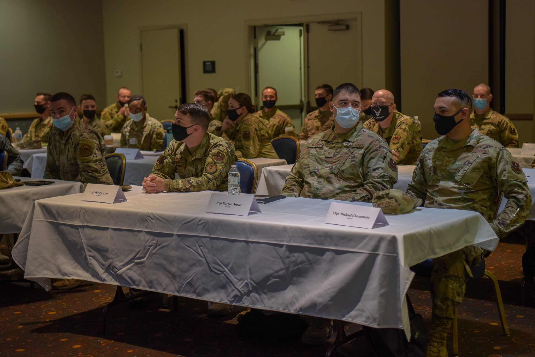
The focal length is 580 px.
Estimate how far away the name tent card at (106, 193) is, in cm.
303.1
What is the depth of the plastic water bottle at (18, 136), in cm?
719.1
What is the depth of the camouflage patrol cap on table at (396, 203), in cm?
248.8
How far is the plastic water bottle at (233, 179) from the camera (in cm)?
322.9
